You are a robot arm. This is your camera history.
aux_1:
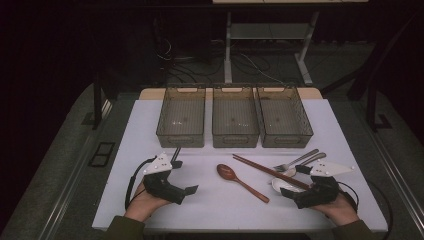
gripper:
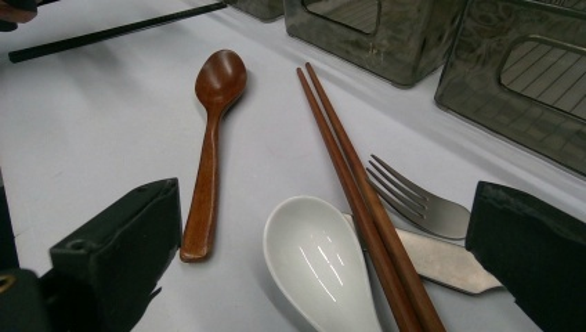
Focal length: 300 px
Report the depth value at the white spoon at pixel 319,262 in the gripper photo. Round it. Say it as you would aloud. thirteen centimetres
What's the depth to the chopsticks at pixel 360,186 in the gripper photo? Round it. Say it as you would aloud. sixteen centimetres
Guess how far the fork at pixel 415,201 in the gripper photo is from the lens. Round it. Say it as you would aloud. sixteen centimetres
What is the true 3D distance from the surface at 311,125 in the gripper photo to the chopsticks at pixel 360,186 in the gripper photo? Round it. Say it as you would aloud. seven centimetres
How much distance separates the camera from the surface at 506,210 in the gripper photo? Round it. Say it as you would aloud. seven centimetres
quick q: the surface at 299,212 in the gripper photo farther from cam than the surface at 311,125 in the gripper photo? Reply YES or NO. NO
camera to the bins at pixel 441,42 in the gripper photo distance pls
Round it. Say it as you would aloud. twenty-two centimetres
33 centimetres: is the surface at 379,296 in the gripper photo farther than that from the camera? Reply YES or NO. NO
